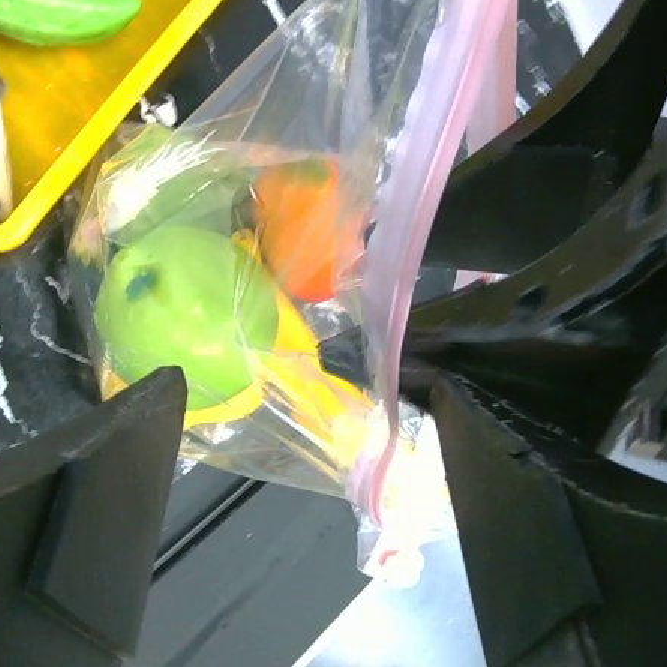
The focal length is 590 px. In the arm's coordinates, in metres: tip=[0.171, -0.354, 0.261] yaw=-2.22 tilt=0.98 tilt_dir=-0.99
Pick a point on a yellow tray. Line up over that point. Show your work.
Yellow tray: at (69, 96)
Where the gripper would land: (137, 354)
Offset right in the image ≈ -0.044 m
Offset up in the image ≈ 0.156 m
Image right, in the arm's axes = (cos(yaw), sin(yaw)) = (cos(-2.22), sin(-2.22)) = (-0.605, -0.797)
Image up, in the arm's axes = (-sin(yaw), cos(yaw)) = (0.797, -0.605)
Move = offset right · image right + offset up · image up = -0.044 · (-0.605, -0.797) + 0.156 · (0.797, -0.605) = (0.151, -0.059) m
New position = tip + move = (0.171, -0.354) + (0.151, -0.059) = (0.322, -0.413) m
Length of the move = √(0.151² + (-0.059)²) = 0.162 m
Lined up before the move (within 0.02 m)? 0.162 ≥ 0.02, so no
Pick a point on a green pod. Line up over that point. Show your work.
Green pod: at (42, 3)
Where the gripper would land: (137, 354)
Offset right in the image ≈ -0.061 m
Offset up in the image ≈ 0.187 m
Image right, in the arm's axes = (cos(yaw), sin(yaw)) = (cos(-2.22), sin(-2.22)) = (-0.605, -0.797)
Image up, in the arm's axes = (-sin(yaw), cos(yaw)) = (0.797, -0.605)
Move = offset right · image right + offset up · image up = -0.061 · (-0.605, -0.797) + 0.187 · (0.797, -0.605) = (0.186, -0.065) m
New position = tip + move = (0.171, -0.354) + (0.186, -0.065) = (0.357, -0.419) m
Length of the move = √(0.186² + (-0.065)²) = 0.197 m
Lined up before the move (within 0.02 m)? 0.197 ≥ 0.02, so no
